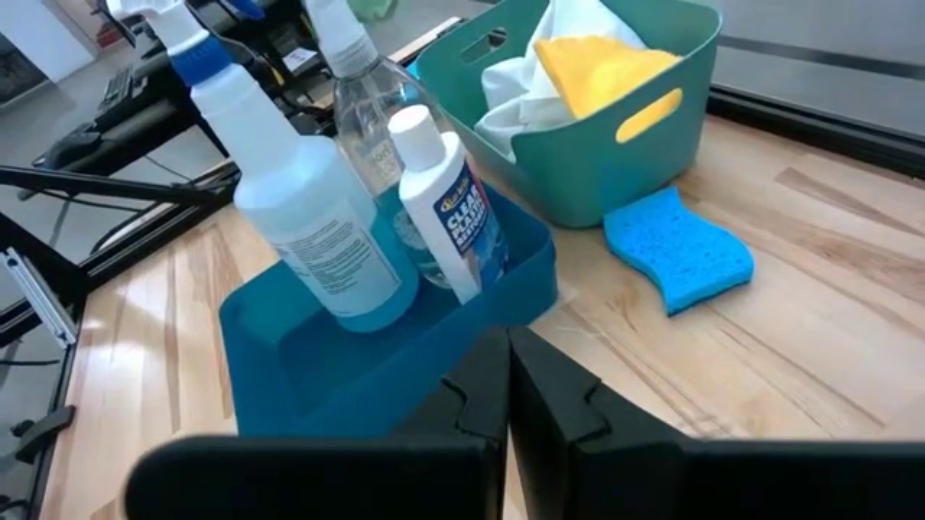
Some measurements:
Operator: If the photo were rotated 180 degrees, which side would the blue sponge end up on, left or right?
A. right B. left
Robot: B
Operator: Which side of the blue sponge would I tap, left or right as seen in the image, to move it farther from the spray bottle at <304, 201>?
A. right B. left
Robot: B
